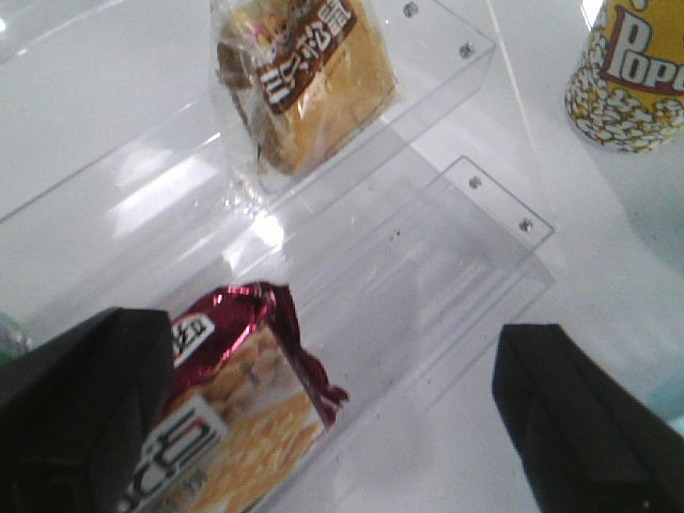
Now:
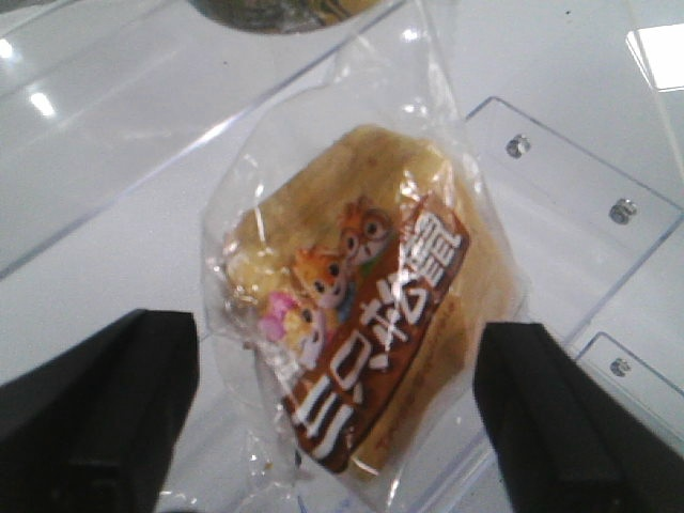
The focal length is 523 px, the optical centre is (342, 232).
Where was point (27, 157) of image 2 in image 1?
[33, 25]
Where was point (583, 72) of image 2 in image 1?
out of view
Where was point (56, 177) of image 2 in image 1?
[59, 42]
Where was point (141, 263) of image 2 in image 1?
[133, 109]
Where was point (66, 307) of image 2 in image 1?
[74, 137]
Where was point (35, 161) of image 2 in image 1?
[40, 29]
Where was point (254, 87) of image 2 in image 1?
out of view
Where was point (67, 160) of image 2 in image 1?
[68, 29]
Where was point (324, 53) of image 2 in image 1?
out of view
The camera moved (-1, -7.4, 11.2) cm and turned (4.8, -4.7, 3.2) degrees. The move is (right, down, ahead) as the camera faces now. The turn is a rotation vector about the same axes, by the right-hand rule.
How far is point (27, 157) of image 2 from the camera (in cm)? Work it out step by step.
In image 1: (33, 25)
Lens distortion: small
Without the rotation = (33, 25) rotated by (-4.8, 4.7, -3.2) degrees = (87, 97)
Shift in x = 87 - 27 = 60 px
Pixels from centre = 87 - 342 = -255 px
Depth = (focal length × move right - pixels from centre × move ahead) / shift = (523 × (-1) - (-255) × 11.2) / 60 = (-523 - (-2856)) / 60 = 2333 / 60 = 38.9 cm
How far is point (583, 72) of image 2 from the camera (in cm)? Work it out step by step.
In image 1: out of view, so can't triangulate
Estimated depth ≈ 38.4 cm
